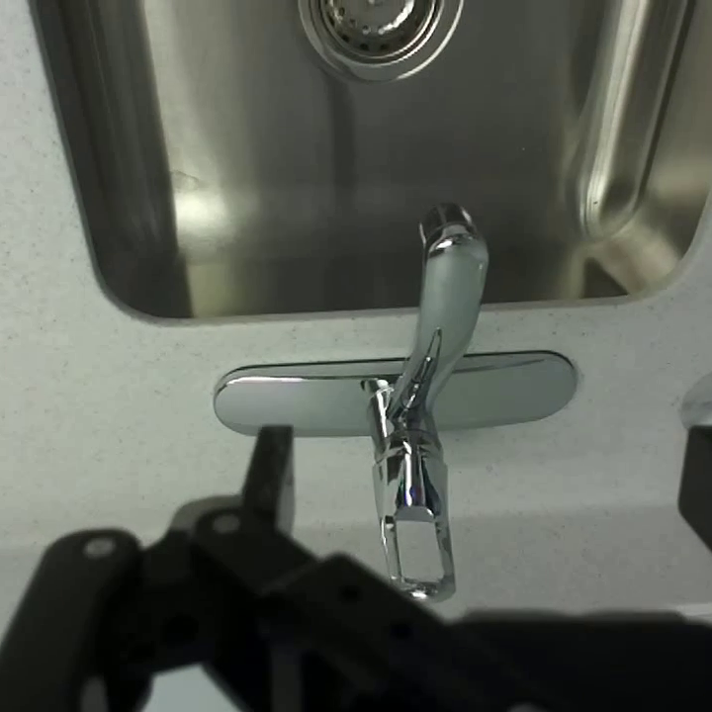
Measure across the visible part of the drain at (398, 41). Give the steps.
Actual size: about 9.9 cm
Endpoints: (310, 41), (446, 41)
Size in the image = 446 - 310 = 136 px
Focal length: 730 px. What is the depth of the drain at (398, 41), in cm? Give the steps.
Distance = focal length * actual size / size in the image = 730 * 9.9 / 136 = 53.1 cm
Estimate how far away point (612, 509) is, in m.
0.610
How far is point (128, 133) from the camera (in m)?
0.519
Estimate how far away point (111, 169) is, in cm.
51.6
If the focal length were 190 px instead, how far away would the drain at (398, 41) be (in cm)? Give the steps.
Distance = focal length * actual size / size in the image = 190 * 9.9 / 136 = 13.8 cm
